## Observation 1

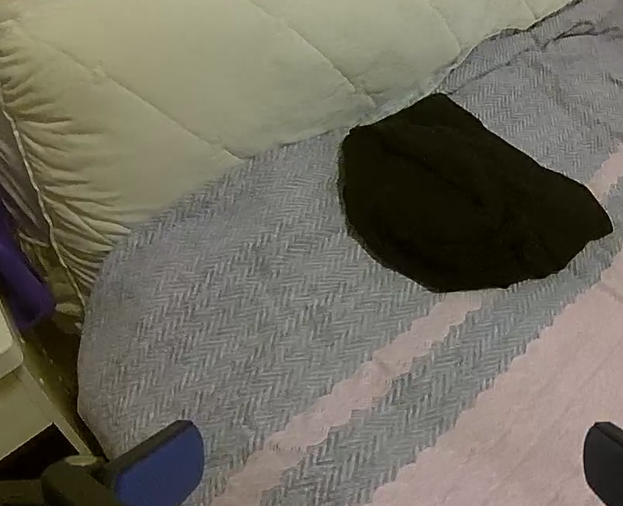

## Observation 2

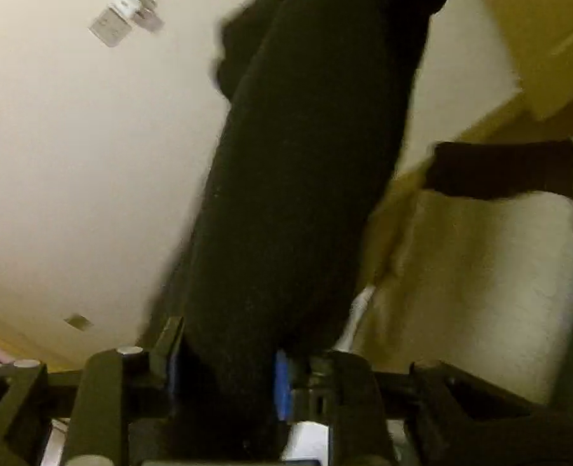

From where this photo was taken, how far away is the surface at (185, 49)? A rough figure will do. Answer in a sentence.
The depth is 1011 millimeters.
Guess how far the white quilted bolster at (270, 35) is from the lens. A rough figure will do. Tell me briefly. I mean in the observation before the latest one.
About 614 millimeters.
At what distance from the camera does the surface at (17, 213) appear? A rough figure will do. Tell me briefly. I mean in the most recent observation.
About 1216 millimeters from the camera.
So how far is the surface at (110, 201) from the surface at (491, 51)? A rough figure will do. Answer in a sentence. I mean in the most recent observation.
I get 1101 millimeters.
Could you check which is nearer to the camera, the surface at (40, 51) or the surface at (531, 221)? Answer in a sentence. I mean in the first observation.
The surface at (40, 51) is the nearer one.
